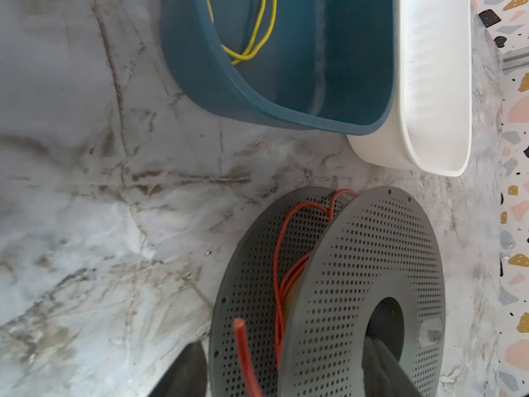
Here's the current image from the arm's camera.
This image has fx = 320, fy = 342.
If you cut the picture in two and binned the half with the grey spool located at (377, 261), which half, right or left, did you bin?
Right.
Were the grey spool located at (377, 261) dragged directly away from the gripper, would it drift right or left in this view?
Right.
